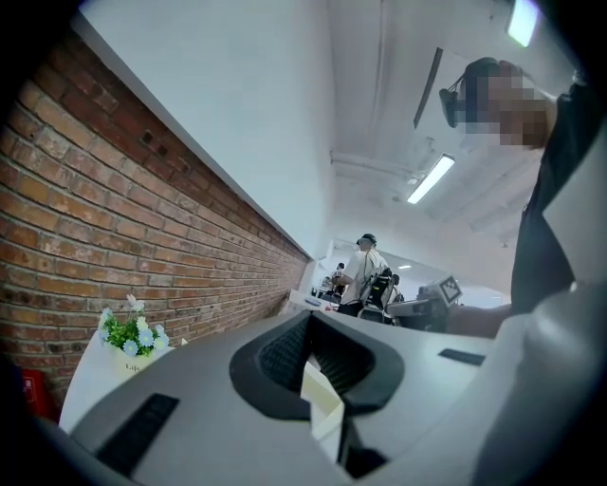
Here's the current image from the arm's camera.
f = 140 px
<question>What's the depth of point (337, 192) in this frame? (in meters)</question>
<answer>3.445</answer>
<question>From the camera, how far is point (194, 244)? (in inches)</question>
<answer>23.3</answer>
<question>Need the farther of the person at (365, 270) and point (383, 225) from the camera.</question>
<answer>point (383, 225)</answer>
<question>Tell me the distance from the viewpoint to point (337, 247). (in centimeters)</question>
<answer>451.1</answer>
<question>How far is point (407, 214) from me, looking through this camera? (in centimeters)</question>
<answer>322.5</answer>
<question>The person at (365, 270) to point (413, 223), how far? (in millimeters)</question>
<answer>2881</answer>
